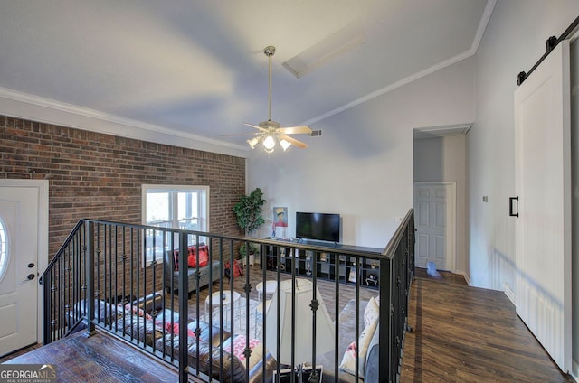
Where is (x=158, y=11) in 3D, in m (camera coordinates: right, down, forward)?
(-1.11, -1.54, 2.08)

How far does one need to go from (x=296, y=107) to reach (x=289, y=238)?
9.68ft

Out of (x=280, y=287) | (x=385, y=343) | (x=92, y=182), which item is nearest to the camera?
(x=385, y=343)

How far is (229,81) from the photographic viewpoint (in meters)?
3.33

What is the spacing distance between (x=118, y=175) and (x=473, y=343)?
15.8ft

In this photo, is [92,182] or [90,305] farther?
[92,182]

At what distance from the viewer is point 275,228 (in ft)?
19.7

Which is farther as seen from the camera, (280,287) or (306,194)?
(306,194)

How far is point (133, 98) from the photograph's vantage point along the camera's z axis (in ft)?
10.7

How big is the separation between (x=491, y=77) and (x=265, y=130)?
3.02m

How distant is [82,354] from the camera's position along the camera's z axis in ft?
6.28

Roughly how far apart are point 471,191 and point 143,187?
19.4 feet

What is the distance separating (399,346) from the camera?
1478 millimetres

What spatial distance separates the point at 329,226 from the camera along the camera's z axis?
521cm

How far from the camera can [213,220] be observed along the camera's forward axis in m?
5.62

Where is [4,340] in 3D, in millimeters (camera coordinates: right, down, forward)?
(-3405, 1792, 2930)

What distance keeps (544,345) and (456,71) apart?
13.7ft

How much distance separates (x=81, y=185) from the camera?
3510mm

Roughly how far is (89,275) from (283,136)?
237 cm

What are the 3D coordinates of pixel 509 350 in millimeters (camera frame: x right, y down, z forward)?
(1508, 1087, 1676)

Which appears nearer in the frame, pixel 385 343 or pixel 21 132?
pixel 385 343

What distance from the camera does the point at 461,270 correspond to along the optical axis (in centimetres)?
541

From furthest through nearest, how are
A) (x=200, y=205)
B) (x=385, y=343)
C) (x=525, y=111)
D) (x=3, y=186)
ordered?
1. (x=200, y=205)
2. (x=3, y=186)
3. (x=525, y=111)
4. (x=385, y=343)
